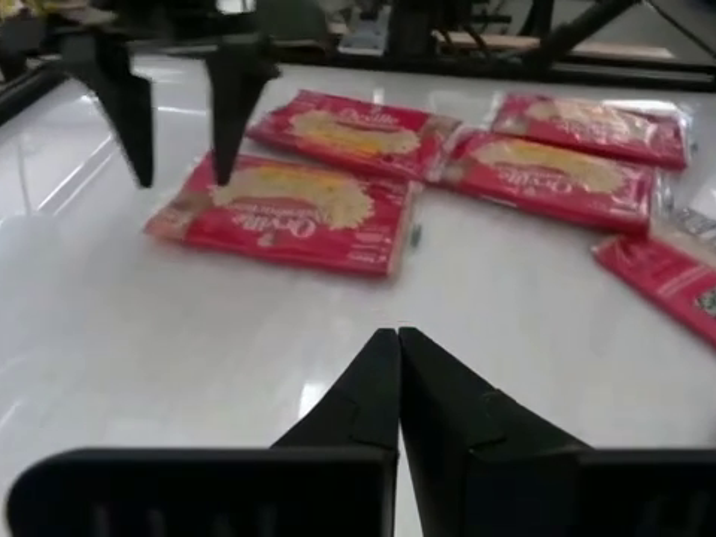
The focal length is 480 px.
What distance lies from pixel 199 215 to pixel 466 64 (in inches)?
14.69

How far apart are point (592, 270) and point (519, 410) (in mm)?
273

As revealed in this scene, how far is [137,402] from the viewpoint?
227 millimetres

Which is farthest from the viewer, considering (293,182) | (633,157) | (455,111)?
(455,111)

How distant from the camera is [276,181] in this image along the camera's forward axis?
1.145ft

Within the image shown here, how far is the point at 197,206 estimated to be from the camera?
32.5 cm

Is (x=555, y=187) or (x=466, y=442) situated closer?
(x=466, y=442)

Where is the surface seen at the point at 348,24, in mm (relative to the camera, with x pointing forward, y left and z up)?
(598, 12, 302)

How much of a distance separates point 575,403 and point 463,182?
183 millimetres

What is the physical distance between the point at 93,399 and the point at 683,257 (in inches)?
13.61

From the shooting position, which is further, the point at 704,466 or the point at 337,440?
the point at 337,440

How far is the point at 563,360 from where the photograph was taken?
10.04 inches

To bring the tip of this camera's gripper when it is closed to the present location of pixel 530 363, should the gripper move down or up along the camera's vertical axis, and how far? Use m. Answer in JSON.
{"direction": "down", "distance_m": 0.030}

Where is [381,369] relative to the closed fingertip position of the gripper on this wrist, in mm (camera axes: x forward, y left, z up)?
(-26, 5, 3)

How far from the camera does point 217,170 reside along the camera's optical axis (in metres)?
0.28

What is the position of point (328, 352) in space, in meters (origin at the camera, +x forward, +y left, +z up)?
(0.254, 0.015, -0.044)

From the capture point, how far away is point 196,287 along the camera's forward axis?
11.26 inches

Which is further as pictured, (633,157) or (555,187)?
(633,157)

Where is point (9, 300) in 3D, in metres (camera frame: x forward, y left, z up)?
(0.272, 0.200, -0.018)

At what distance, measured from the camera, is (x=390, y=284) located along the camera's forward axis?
29.3 centimetres

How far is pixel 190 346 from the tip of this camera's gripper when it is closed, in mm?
174

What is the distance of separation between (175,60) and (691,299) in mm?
555

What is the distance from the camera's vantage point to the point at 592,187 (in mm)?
351

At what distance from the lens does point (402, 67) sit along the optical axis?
1.803 ft

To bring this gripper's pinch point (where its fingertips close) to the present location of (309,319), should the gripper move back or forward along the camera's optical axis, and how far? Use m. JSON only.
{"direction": "forward", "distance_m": 0.161}

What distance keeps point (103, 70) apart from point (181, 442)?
20.3 cm

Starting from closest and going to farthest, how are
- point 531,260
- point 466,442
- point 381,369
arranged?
point 466,442, point 381,369, point 531,260
